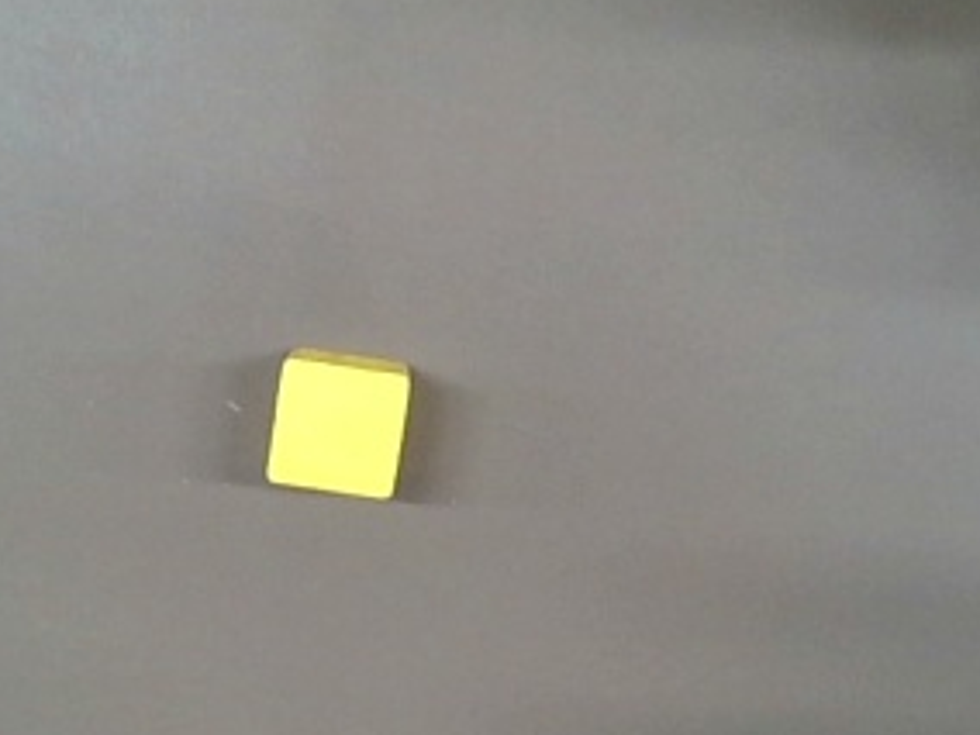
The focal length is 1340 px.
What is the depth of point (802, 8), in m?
0.535
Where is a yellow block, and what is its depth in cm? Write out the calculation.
Position in the image: (346, 402)
Edge pixels: (329, 492), (349, 355)
Size in pixels = √((349 − 329)² + (492 − 355)²) = 138 px
Real size ≈ 5.4 cm
Distance = focal length × real size ÷ size in pixels = 1340 × 5.4 ÷ 138 = 52.4 cm
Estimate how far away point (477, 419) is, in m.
0.565
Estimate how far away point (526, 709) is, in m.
0.584
